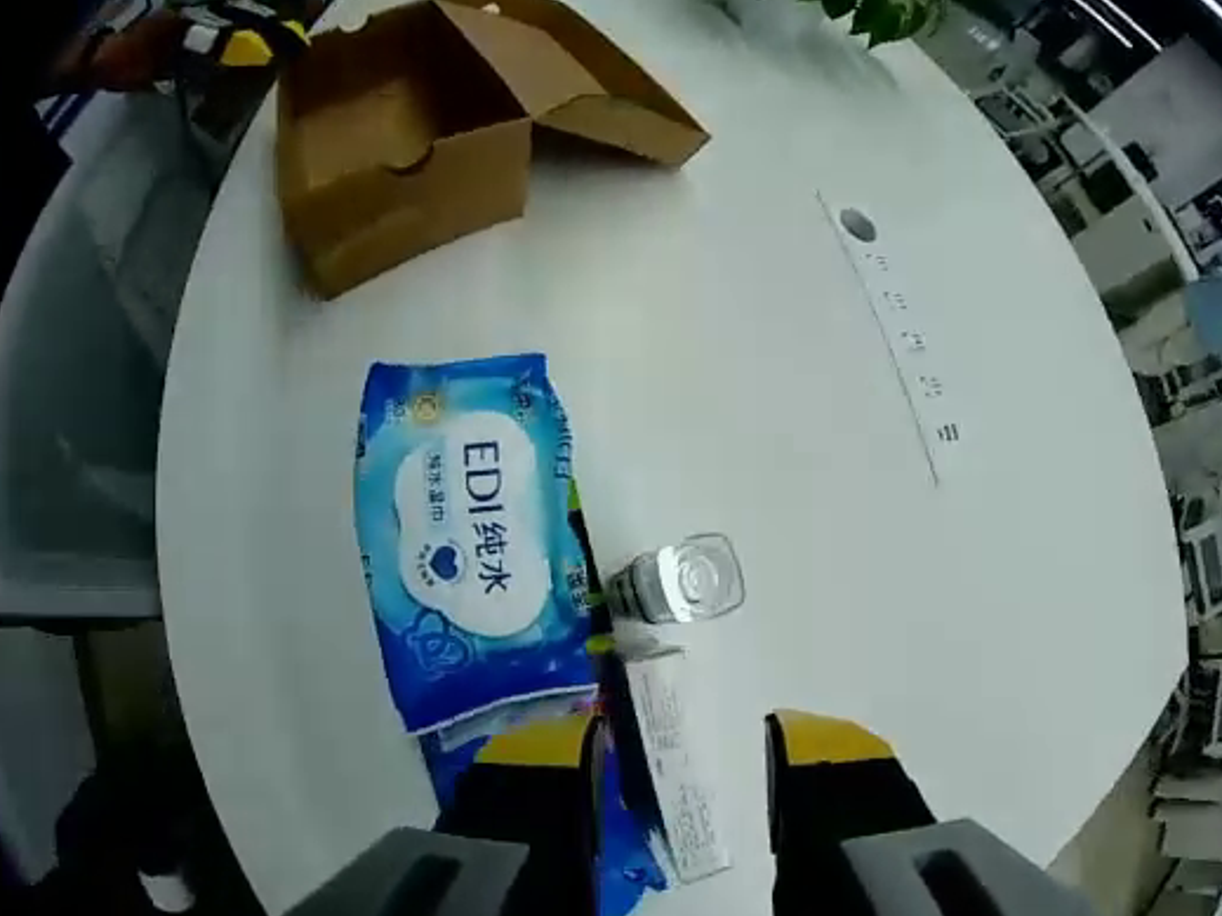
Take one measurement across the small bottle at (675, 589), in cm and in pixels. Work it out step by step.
Physical span ≈ 2.5 cm
Opposite edges: (661, 549), (687, 620)
Span in the image = √((687 − 661)² + (620 − 549)²) = 76 px
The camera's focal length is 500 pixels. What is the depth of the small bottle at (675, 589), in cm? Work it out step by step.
Depth = focal length × physical span / span in the image = 500 × 2.5 / 76 = 16.4 cm
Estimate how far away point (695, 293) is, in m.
0.331
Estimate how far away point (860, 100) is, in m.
0.488
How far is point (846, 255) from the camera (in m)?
0.387
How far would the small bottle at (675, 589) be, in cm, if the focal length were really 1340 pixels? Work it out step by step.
Depth = focal length × physical span / span in the image = 1340 × 2.5 / 76 = 44.1 cm
